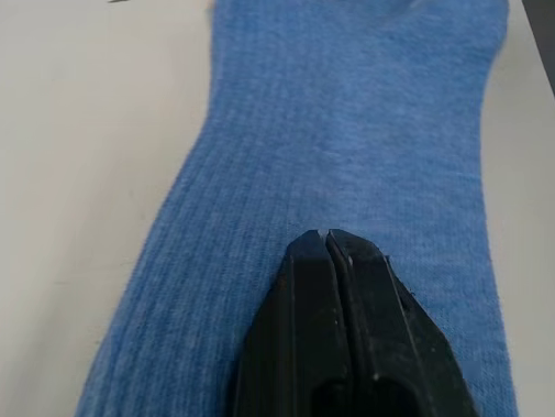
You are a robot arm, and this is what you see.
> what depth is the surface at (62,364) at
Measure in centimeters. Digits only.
8.3
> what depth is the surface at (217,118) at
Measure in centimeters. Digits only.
11.3
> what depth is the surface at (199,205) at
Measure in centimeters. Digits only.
9.6
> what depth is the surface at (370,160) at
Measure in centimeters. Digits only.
11.4
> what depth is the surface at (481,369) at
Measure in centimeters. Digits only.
8.6
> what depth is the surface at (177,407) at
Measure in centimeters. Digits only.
7.0
